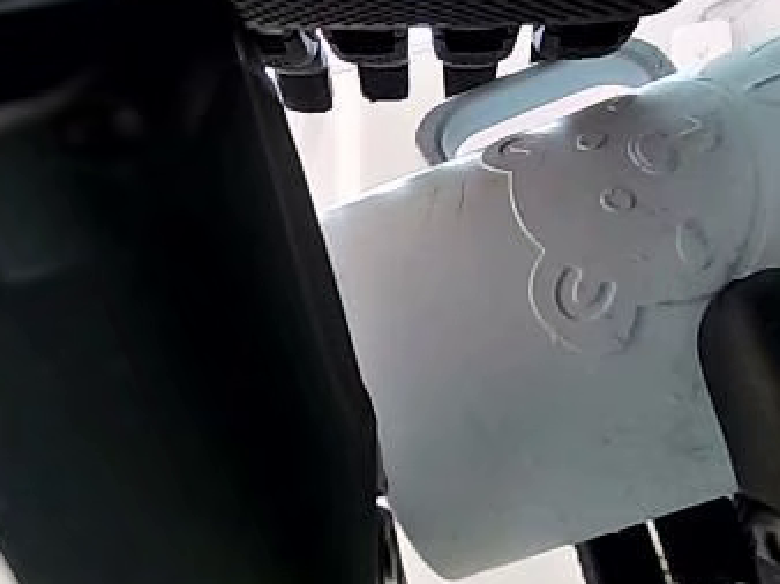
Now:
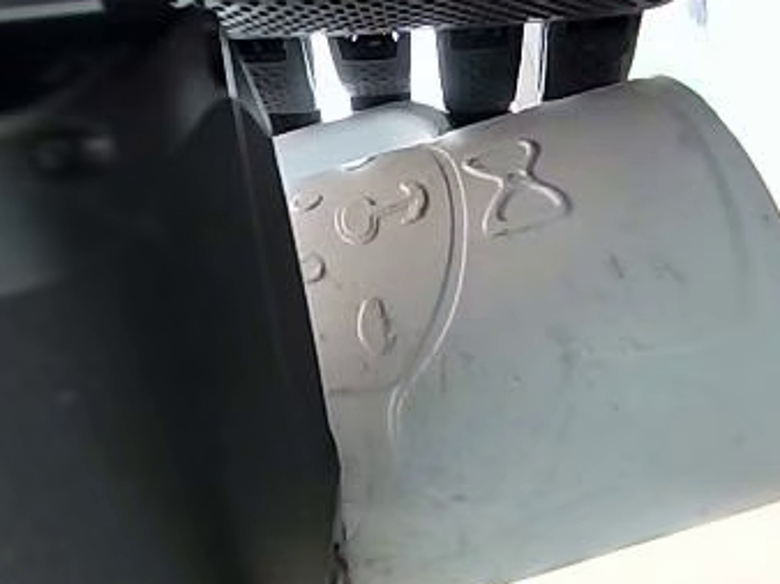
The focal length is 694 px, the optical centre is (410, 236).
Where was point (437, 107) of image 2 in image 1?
out of view
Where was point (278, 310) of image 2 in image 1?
on the gripper
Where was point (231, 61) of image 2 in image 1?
on the gripper
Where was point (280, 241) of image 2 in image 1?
on the gripper
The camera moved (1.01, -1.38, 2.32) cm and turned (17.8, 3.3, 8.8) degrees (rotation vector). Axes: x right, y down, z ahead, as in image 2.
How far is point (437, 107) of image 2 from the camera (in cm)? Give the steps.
Same point in image 1: out of view, so can't triangulate
Depth ≈ 14.7 cm
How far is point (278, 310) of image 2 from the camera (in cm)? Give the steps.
Same point in image 1: it moves with the camera, so can't triangulate
Depth ≈ 6.4 cm
